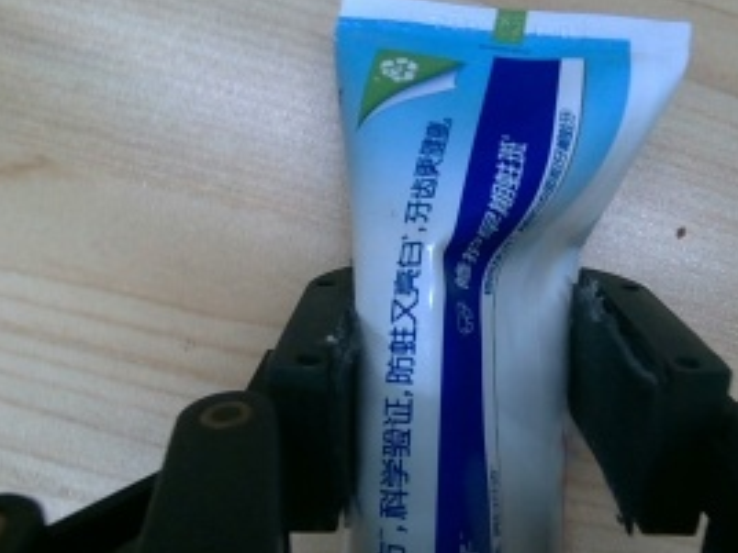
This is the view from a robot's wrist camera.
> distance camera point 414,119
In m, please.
It's roughly 0.086 meters from the lens.
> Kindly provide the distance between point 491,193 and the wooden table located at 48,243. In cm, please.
I get 8.2 centimeters.
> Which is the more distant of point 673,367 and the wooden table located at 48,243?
The wooden table located at 48,243 is the farther one.
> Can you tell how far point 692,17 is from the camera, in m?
It's about 0.118 meters away.
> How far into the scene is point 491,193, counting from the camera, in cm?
Maybe 8.2 centimeters.
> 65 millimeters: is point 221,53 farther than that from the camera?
yes
